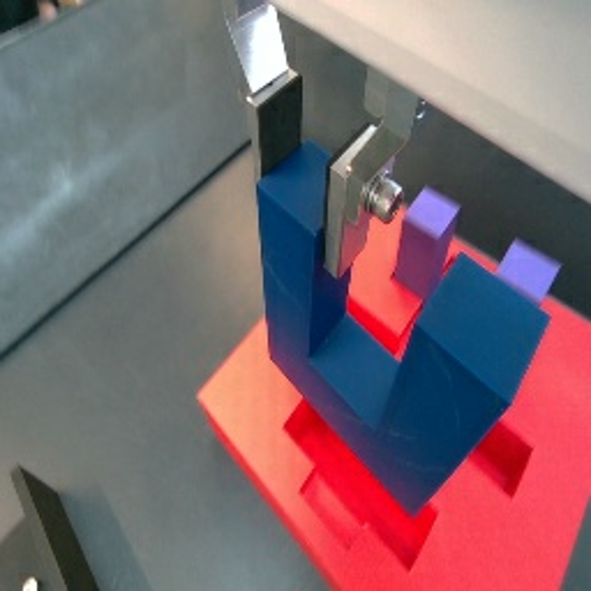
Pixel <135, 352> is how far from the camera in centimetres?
36.5
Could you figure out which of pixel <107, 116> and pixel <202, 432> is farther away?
pixel <107, 116>
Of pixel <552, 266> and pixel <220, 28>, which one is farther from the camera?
pixel <220, 28>
